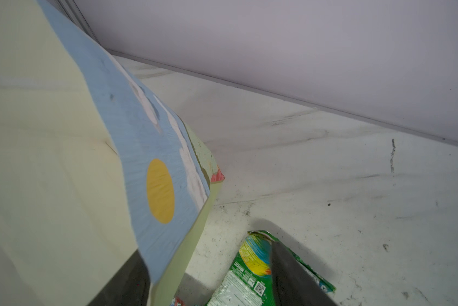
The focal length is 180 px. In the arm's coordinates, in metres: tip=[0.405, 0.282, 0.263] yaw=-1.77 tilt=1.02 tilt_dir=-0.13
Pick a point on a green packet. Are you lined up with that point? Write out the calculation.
Green packet: pixel (243, 297)
Spot straight below the gripper: (225, 261)
Error right in the picture ~ 0.023 m
Error up in the picture ~ -0.042 m
Picture right, in the arm's axes = (cos(yaw), sin(yaw)) = (cos(-1.77), sin(-1.77)) = (-0.198, -0.980)
Picture up, in the arm's axes = (-sin(yaw), cos(yaw)) = (0.980, -0.198)
Move = error right * picture right + error up * picture up = 0.023 * (-0.198, -0.980) + (-0.042) * (0.980, -0.198) = (-0.046, -0.014) m
New position = tip + move = (0.405, 0.282) + (-0.046, -0.014) = (0.359, 0.268) m
Distance to move = sqrt((-0.046)**2 + (-0.014)**2) = 0.048 m
Lined up (within 0.02 m)? 0.048 >= 0.02, so no
